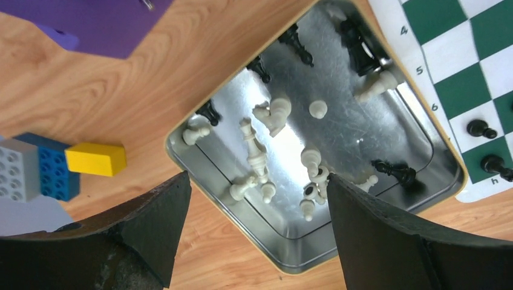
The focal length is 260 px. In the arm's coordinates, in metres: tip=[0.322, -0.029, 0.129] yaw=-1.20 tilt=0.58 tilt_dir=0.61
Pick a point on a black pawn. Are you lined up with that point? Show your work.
Black pawn: at (478, 129)
Going straight down, the gripper lands at: (274, 132)
Error right in the image ~ 0.179 m
Error up in the image ~ 0.010 m
Image right, in the arm's axes = (cos(yaw), sin(yaw)) = (cos(-1.20), sin(-1.20)) = (0.362, -0.932)
Image up, in the arm's axes = (-sin(yaw), cos(yaw)) = (0.932, 0.362)
Move = error right * image right + error up * image up = 0.179 * (0.362, -0.932) + 0.010 * (0.932, 0.362) = (0.074, -0.163) m
Target = tip + move = (0.322, -0.029) + (0.074, -0.163) = (0.396, -0.192) m
Distance to move = sqrt(0.074**2 + (-0.163)**2) = 0.179 m
Lined up (within 0.02 m)? 0.179 >= 0.02, so no
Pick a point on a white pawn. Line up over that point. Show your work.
White pawn: at (238, 188)
Going straight down, the gripper lands at: (274, 132)
Error right in the image ~ -0.036 m
Error up in the image ~ -0.062 m
Image right, in the arm's axes = (cos(yaw), sin(yaw)) = (cos(-1.20), sin(-1.20)) = (0.362, -0.932)
Image up, in the arm's axes = (-sin(yaw), cos(yaw)) = (0.932, 0.362)
Move = error right * image right + error up * image up = -0.036 * (0.362, -0.932) + (-0.062) * (0.932, 0.362) = (-0.071, 0.011) m
Target = tip + move = (0.322, -0.029) + (-0.071, 0.011) = (0.251, -0.018) m
Distance to move = sqrt((-0.071)**2 + 0.011**2) = 0.072 m
Already lined up (within 0.02 m)? 0.072 >= 0.02, so no
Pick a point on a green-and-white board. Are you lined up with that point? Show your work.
Green-and-white board: at (449, 35)
Going straight down, the gripper lands at: (274, 132)
Error right in the image ~ 0.138 m
Error up in the image ~ 0.086 m
Image right, in the arm's axes = (cos(yaw), sin(yaw)) = (cos(-1.20), sin(-1.20)) = (0.362, -0.932)
Image up, in the arm's axes = (-sin(yaw), cos(yaw)) = (0.932, 0.362)
Move = error right * image right + error up * image up = 0.138 * (0.362, -0.932) + 0.086 * (0.932, 0.362) = (0.130, -0.097) m
Target = tip + move = (0.322, -0.029) + (0.130, -0.097) = (0.452, -0.126) m
Distance to move = sqrt(0.130**2 + (-0.097)**2) = 0.162 m
Lined up (within 0.02 m)? 0.162 >= 0.02, so no
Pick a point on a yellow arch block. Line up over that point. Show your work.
Yellow arch block: at (97, 159)
Going straight down, the gripper lands at: (274, 132)
Error right in the image ~ -0.181 m
Error up in the image ~ -0.037 m
Image right, in the arm's axes = (cos(yaw), sin(yaw)) = (cos(-1.20), sin(-1.20)) = (0.362, -0.932)
Image up, in the arm's axes = (-sin(yaw), cos(yaw)) = (0.932, 0.362)
Move = error right * image right + error up * image up = -0.181 * (0.362, -0.932) + (-0.037) * (0.932, 0.362) = (-0.100, 0.155) m
Target = tip + move = (0.322, -0.029) + (-0.100, 0.155) = (0.222, 0.126) m
Distance to move = sqrt((-0.100)**2 + 0.155**2) = 0.184 m
Already lined up (within 0.02 m)? 0.184 >= 0.02, so no
